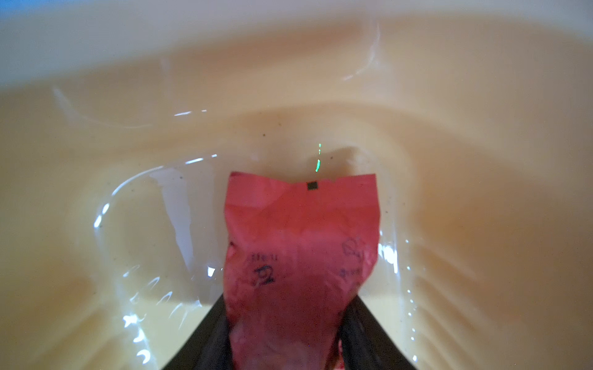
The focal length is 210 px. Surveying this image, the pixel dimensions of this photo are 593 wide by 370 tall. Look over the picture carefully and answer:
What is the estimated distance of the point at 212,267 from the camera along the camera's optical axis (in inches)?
3.62

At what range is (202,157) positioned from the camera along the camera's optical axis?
0.08 meters

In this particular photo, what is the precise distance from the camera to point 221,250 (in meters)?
0.09

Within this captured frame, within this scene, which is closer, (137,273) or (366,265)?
(366,265)

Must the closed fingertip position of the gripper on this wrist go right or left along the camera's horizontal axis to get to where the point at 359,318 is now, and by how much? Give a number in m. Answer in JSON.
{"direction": "right", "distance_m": 0.025}

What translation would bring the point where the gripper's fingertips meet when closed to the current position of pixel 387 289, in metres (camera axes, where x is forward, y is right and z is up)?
(0.006, 0.047, 0.001)

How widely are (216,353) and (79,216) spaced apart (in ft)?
0.23

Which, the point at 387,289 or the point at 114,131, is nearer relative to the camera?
the point at 114,131

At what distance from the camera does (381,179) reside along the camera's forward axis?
7.9 centimetres

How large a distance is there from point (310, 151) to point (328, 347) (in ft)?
0.21

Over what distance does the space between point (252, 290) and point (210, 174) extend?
0.139ft

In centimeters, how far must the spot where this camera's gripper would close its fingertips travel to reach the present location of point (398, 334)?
6.3

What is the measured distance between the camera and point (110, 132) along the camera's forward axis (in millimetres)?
68

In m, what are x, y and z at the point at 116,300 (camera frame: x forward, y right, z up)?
(0.093, -0.078, -0.050)

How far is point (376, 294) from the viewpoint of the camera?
0.10 meters

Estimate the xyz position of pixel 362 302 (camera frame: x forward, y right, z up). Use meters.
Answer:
(0.082, 0.028, -0.044)

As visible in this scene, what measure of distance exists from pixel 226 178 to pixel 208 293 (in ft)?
0.17

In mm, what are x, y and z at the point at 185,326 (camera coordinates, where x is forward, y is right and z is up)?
(100, -51, -65)

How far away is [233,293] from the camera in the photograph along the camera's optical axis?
0.07 m

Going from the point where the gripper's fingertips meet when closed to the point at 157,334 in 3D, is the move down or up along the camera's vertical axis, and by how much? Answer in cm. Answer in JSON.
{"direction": "down", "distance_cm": 1.8}

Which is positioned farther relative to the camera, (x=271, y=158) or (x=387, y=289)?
(x=387, y=289)

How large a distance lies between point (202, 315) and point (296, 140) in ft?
0.29

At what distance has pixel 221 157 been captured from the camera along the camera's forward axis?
7.8 cm

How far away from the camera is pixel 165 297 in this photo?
9.5cm
